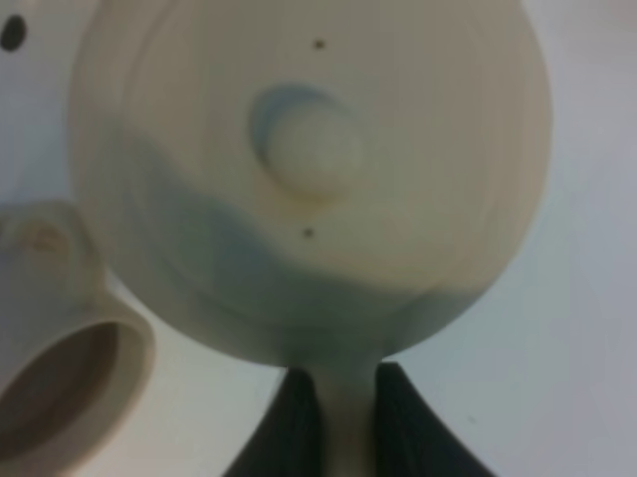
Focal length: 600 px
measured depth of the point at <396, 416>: 9.3 cm
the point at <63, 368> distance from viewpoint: 17.3 cm
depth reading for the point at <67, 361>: 17.3 cm
